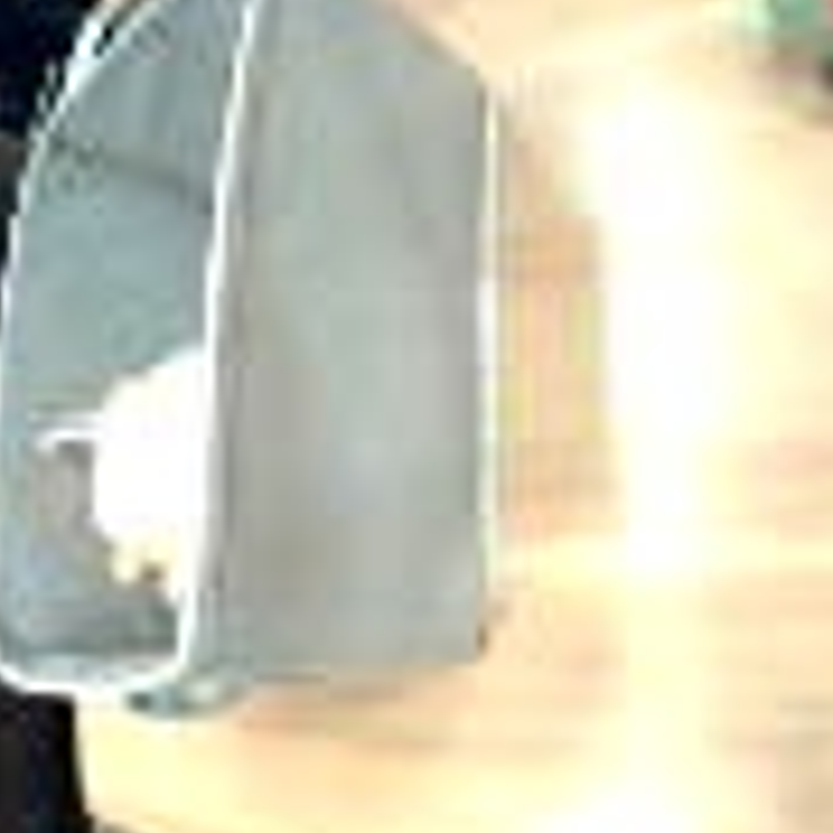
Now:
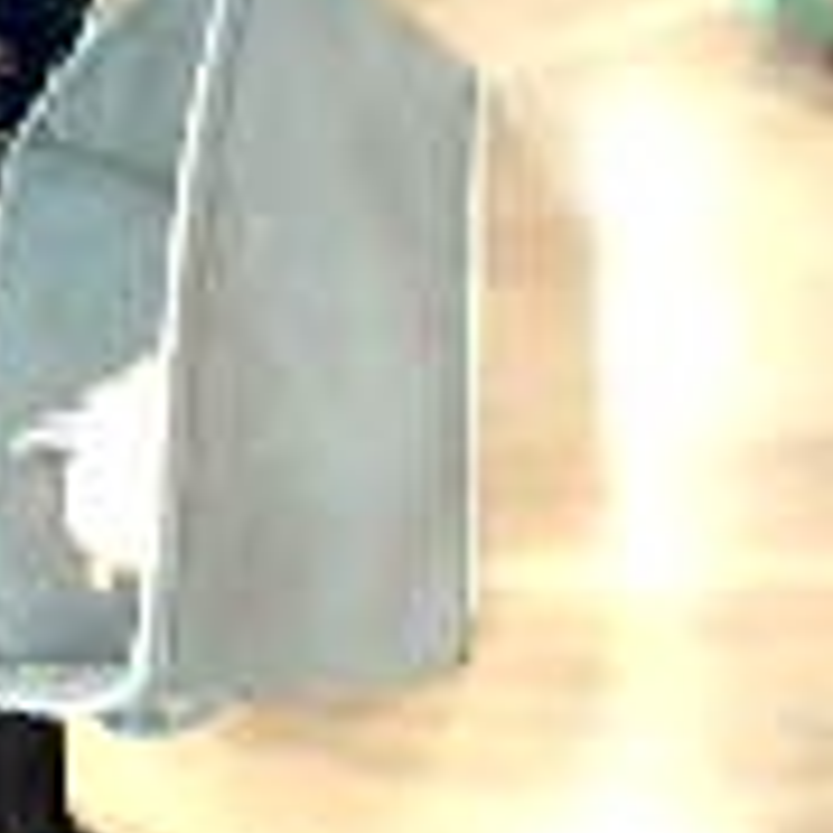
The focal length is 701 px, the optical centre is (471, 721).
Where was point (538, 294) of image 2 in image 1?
[548, 295]
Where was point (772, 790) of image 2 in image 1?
[774, 769]
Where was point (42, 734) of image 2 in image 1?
[50, 731]
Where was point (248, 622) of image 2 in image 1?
[272, 610]
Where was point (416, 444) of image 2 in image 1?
[434, 440]
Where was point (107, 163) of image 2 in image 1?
[126, 168]
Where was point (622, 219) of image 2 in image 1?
[628, 224]
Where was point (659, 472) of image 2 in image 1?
[666, 466]
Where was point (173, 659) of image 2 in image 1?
[210, 643]
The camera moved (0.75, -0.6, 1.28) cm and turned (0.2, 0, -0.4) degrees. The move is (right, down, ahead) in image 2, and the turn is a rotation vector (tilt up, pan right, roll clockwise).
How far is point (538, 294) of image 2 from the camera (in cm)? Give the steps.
In image 1: (548, 295)
Lens distortion: too large to triangulate
Estimated depth ≈ 28.4 cm
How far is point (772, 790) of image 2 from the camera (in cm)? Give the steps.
In image 1: (774, 769)
Lens distortion: too large to triangulate
Estimated depth ≈ 24.7 cm
